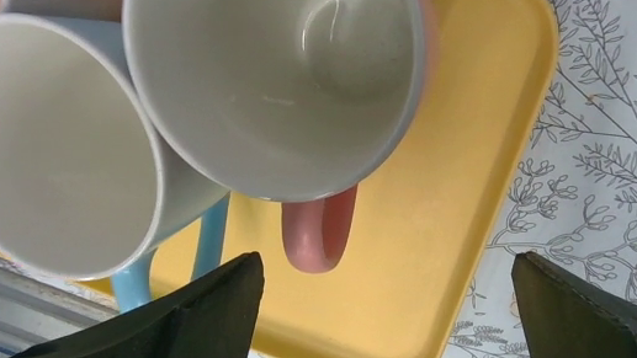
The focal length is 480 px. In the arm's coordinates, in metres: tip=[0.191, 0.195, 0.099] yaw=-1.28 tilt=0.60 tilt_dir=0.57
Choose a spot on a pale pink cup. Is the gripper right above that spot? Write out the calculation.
Pale pink cup: pixel (280, 26)
Spot straight below the gripper: (425, 188)
Offset right in the image ≈ -0.051 m
Offset up in the image ≈ 0.073 m
Image right, in the arm's axes = (cos(yaw), sin(yaw)) = (cos(-1.28), sin(-1.28)) = (0.287, -0.958)
Image up, in the arm's axes = (-sin(yaw), cos(yaw)) = (0.958, 0.287)
Move = offset right · image right + offset up · image up = -0.051 · (0.287, -0.958) + 0.073 · (0.958, 0.287) = (0.055, 0.070) m
Goal = tip + move = (0.191, 0.195) + (0.055, 0.070) = (0.246, 0.265) m
Length of the move = √(0.055² + 0.070²) = 0.089 m
Lined up (within 0.02 m)? 0.089 ≥ 0.02, so no
